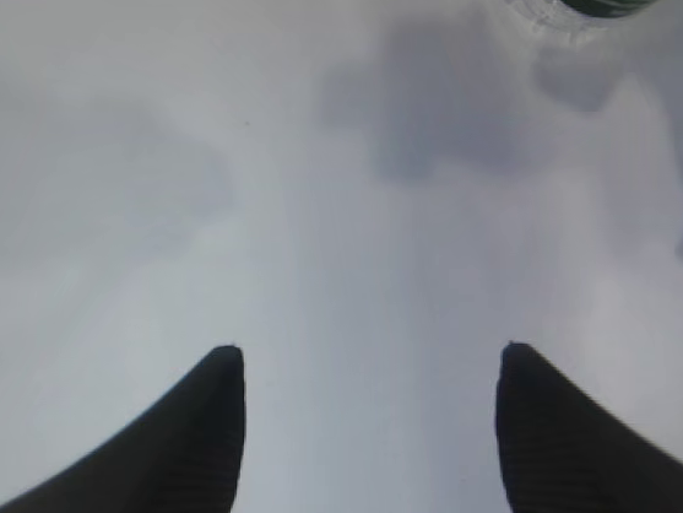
How far is pixel (68, 31) from where the picture was taken (cm)? Answer in JSON.

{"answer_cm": 23.2}

i need the depth for pixel (511, 155)
Answer in cm. Answer in JSON.

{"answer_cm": 24.6}

From this vantage point, how far off is pixel (150, 187) (cm)? Answer in JSON.

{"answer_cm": 23.9}

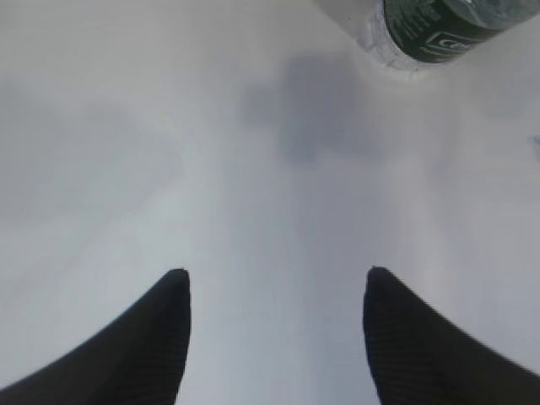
How far is pixel (138, 81) from where the picture was taken (cm)? Answer in JSON.

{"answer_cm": 24.0}

i need the depth for pixel (502, 163)
Answer in cm. Answer in JSON.

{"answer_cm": 26.2}

From this vantage point, how far off is pixel (431, 137) (cm)? Answer in JSON.

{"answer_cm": 25.7}

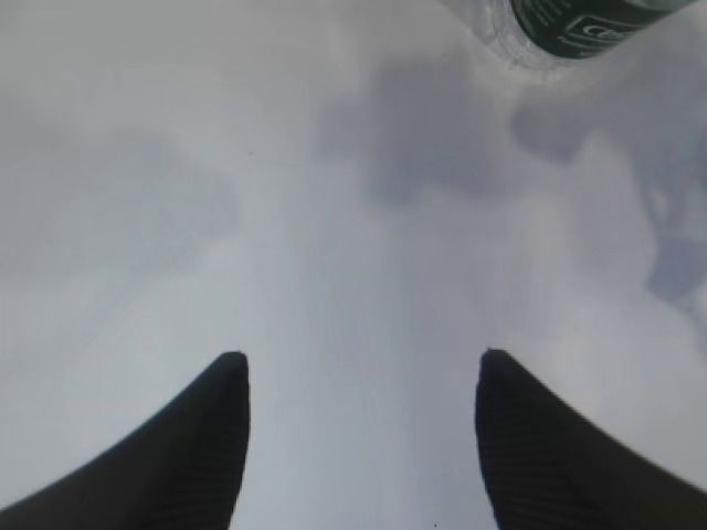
How far is pixel (685, 251) from where the picture was taken (cm)? Answer in JSON.

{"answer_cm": 25.9}

i need the depth for pixel (261, 95)
Answer in cm. Answer in JSON.

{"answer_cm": 23.9}

From this vantage point, how far off is pixel (93, 424) (cm)? Answer in JSON.

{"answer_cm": 23.8}

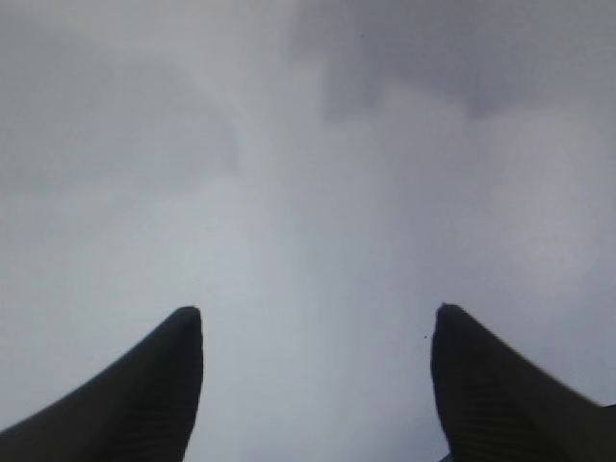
How far is pixel (474, 160) from where the picture was taken (cm)? Answer in JSON.

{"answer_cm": 23.6}

i need the depth for pixel (443, 388)
Answer in cm. Answer in JSON.

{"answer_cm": 11.1}

From this vantage point, how far off is pixel (553, 201) (cm)? Answer in JSON.

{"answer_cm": 24.2}

